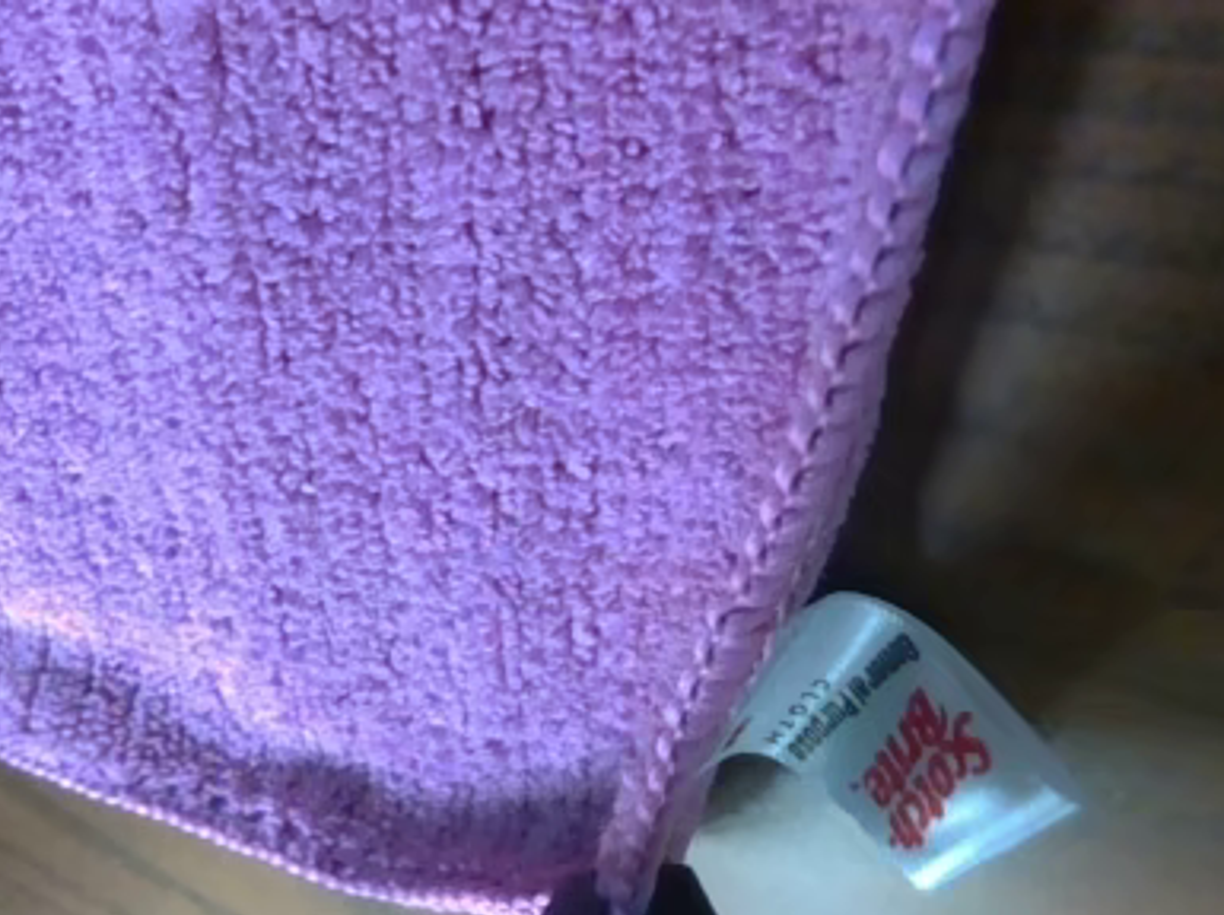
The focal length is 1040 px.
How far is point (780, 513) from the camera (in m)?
0.084
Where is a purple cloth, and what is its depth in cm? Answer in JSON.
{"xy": [246, 363], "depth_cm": 10.2}
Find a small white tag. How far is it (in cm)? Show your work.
Position in the image: (872, 713)
Opposite edges: (770, 661), (1040, 829)
Apparent span = √((1040 - 770)² + (829 - 661)²) = 318 px
Real span ≈ 2.7 cm
Depth = focal length × real span / apparent span = 1040 × 2.7 / 318 = 8.8 cm
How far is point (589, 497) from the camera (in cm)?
9.1
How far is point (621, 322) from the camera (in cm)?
8.4
